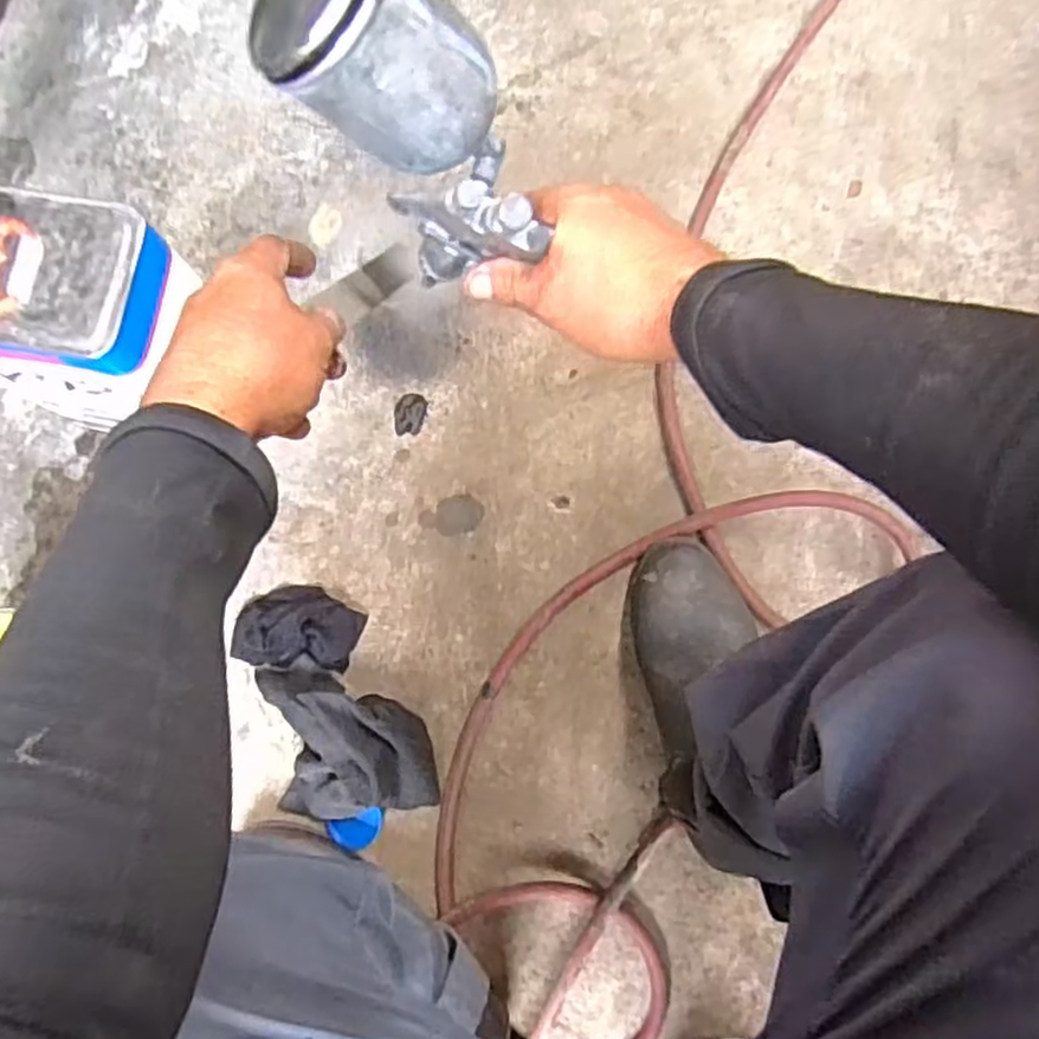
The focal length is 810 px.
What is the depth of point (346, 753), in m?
0.674
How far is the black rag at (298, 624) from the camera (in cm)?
72.4
